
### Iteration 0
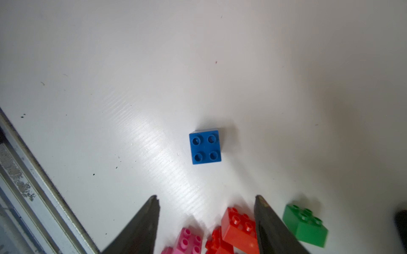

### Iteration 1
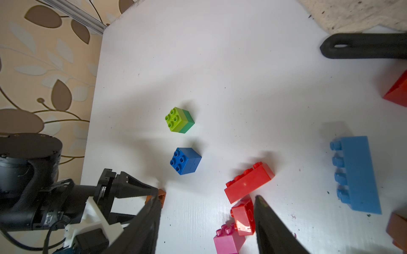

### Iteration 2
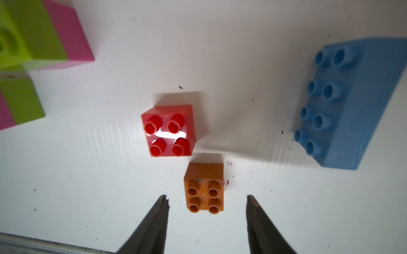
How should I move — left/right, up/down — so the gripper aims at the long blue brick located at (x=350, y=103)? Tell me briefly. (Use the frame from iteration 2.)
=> Shift 7.3 centimeters to the right and 6.5 centimeters up.
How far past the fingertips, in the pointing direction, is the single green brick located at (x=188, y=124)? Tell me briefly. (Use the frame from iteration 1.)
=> 18.1 centimeters.
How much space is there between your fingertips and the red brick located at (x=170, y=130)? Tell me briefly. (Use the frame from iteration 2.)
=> Distance is 5.4 centimeters.
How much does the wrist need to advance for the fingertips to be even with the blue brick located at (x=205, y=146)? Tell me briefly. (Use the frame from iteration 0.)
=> Close to 6.4 centimeters.
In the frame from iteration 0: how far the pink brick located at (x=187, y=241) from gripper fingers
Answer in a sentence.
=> The fingertips are 11.5 centimeters from the pink brick located at (x=187, y=241).
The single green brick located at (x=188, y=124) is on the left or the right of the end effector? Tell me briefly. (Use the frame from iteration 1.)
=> Left.
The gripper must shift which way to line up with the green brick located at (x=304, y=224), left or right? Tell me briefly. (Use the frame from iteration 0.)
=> My answer: right.
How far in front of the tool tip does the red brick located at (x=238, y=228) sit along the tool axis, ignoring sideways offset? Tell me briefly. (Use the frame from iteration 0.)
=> Approx. 3.4 centimeters.
